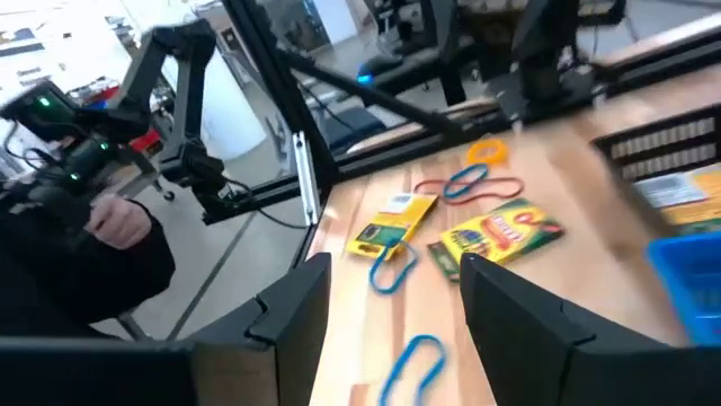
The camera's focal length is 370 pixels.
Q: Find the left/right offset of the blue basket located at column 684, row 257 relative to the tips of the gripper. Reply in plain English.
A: The lateral move that lines the hand up with the blue basket located at column 684, row 257 is 18.5 cm to the right.
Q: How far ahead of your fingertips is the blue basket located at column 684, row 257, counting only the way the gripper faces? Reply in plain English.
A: Counting only the direction the gripper points, the blue basket located at column 684, row 257 is ahead of the jaw tips by 9.9 cm.
